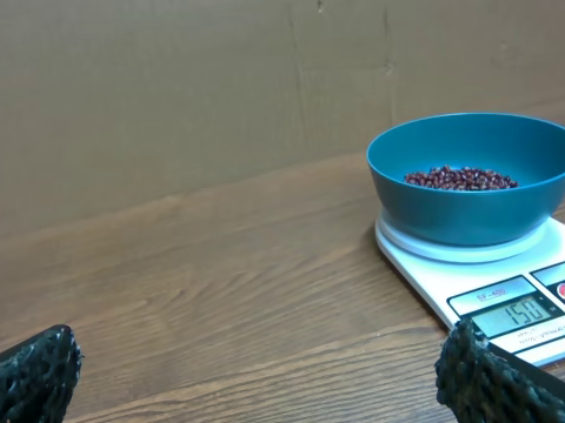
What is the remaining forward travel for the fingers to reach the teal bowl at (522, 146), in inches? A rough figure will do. That'd be 11 inches.
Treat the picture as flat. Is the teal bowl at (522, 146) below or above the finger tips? In the picture, the teal bowl at (522, 146) is above the finger tips.
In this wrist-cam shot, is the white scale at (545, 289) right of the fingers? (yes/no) Yes
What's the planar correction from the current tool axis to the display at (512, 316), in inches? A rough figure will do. Aligning the claw with the display at (512, 316) in the gripper's frame takes 7 inches to the right and 5 inches down.
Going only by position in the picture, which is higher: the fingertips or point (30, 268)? In the picture, point (30, 268) appears higher than the fingertips.
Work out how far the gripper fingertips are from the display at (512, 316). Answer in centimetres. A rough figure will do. 25 centimetres from the fingertips.
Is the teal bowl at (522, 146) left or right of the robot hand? For the teal bowl at (522, 146), it's right.
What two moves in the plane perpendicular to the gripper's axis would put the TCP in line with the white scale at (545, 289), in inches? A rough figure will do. Move 8 inches to the right and 4 inches down.
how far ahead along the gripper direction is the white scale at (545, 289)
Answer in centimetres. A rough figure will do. 16 centimetres.
